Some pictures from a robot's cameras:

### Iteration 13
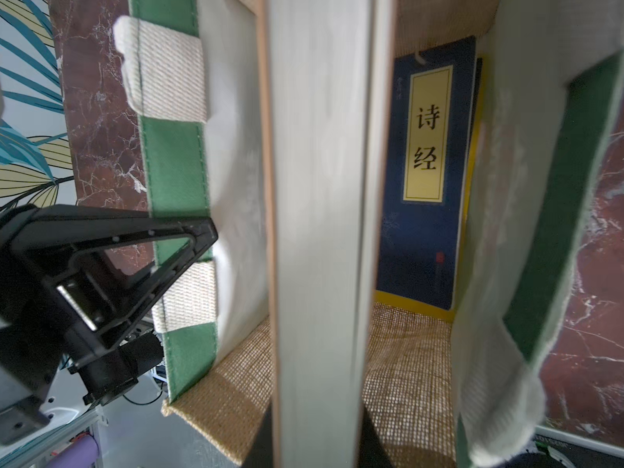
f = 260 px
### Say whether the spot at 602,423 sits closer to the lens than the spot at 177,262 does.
No.

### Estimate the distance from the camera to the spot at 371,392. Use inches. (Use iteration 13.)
5.9


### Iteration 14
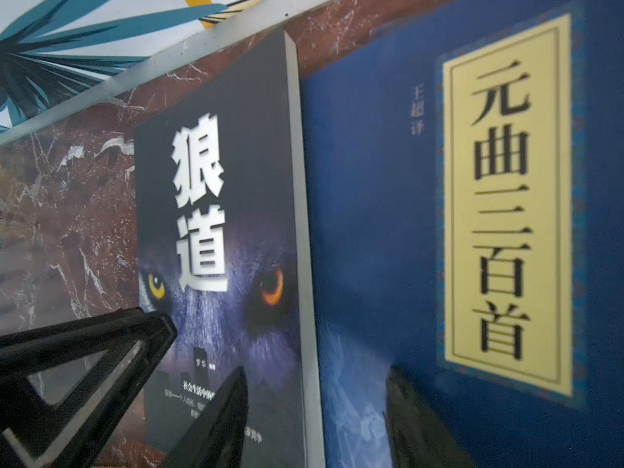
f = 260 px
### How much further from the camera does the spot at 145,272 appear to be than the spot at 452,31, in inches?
4.1


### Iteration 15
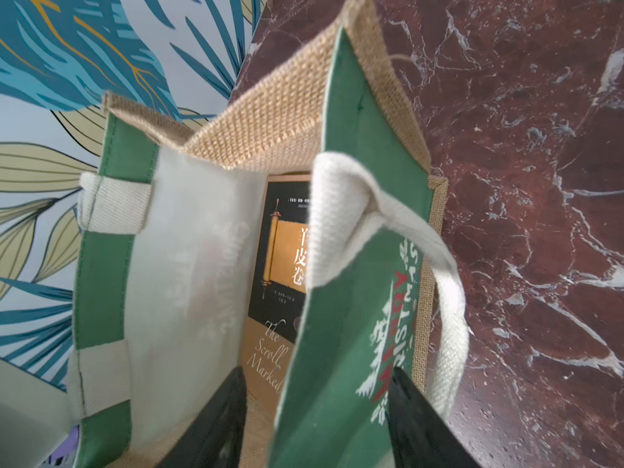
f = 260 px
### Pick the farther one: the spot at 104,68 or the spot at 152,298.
spot at 104,68

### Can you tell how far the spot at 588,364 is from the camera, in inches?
8.5

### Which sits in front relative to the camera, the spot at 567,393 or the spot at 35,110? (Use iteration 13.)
spot at 567,393

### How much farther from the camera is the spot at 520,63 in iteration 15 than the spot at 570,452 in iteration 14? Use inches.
7.5

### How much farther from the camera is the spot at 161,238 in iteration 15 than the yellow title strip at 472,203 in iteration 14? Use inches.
4.4

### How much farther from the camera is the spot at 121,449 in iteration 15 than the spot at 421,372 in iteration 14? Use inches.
4.3

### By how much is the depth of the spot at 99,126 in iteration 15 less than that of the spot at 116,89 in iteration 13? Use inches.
3.5

